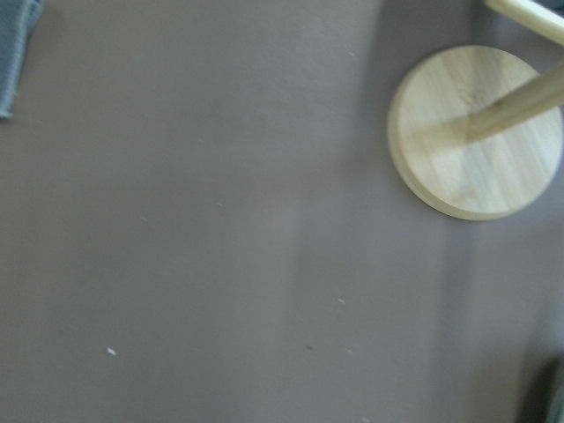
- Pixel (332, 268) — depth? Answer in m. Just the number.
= 0.327
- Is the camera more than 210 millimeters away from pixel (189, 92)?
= yes
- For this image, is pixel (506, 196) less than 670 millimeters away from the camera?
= yes
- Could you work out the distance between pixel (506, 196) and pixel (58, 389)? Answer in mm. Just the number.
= 377
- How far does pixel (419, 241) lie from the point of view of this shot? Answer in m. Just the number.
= 0.335
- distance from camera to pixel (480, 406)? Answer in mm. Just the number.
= 321
